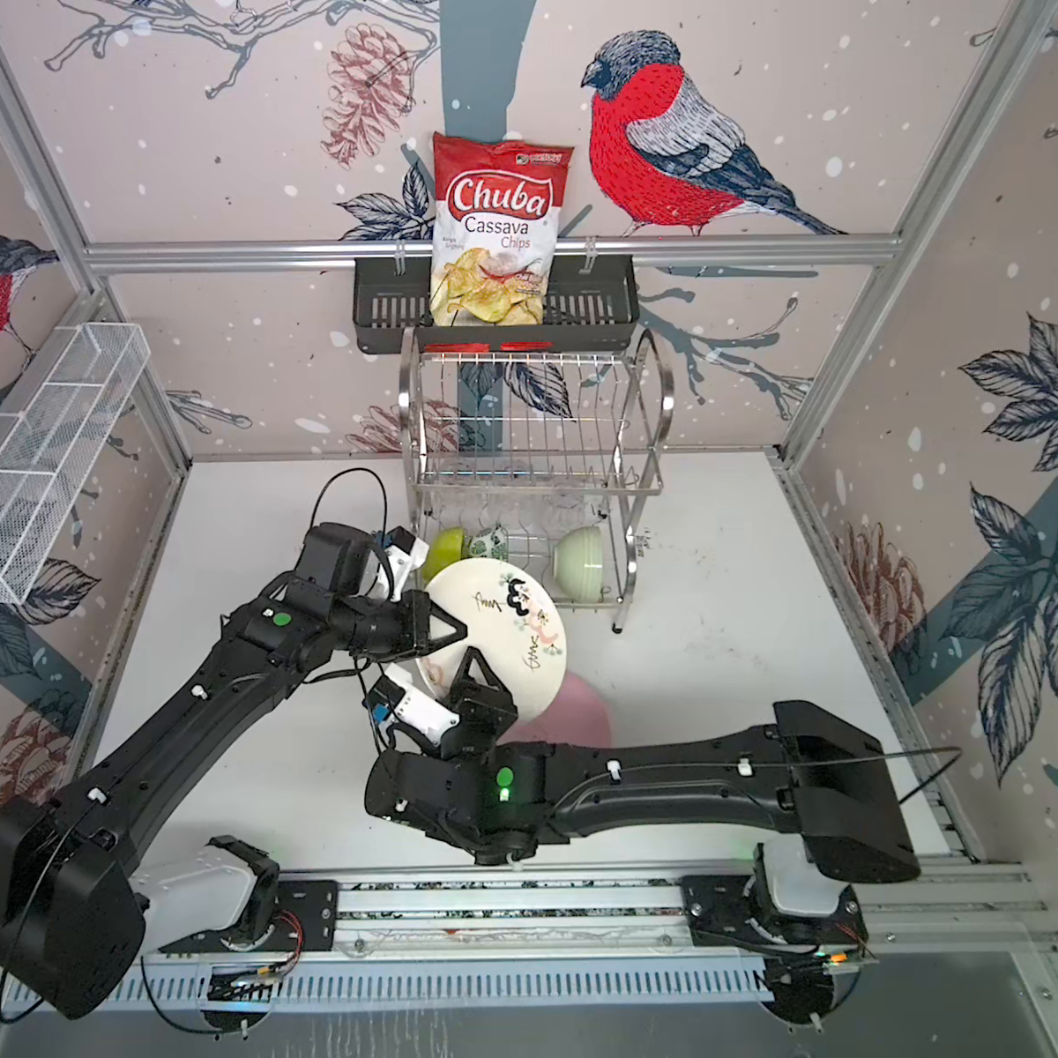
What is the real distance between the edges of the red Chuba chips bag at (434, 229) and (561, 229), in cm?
17.1
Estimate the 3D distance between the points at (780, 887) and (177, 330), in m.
1.119
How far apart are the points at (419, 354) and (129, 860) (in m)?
0.676
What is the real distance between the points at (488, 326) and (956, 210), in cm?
66.0
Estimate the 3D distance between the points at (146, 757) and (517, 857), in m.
0.299
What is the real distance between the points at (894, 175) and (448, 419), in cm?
76.7
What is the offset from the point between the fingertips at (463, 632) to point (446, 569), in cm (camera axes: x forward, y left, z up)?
-0.1, 2.0, 7.5
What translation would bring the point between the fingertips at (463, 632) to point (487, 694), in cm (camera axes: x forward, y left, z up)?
-9.5, -2.3, -4.5
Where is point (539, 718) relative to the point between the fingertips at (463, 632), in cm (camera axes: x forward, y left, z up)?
-2.4, -8.6, -9.3
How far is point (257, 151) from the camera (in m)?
0.880
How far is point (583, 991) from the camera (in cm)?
70.3
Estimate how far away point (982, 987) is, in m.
0.705
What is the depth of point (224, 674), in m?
0.520
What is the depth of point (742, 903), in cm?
74.8
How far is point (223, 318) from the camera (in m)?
1.060
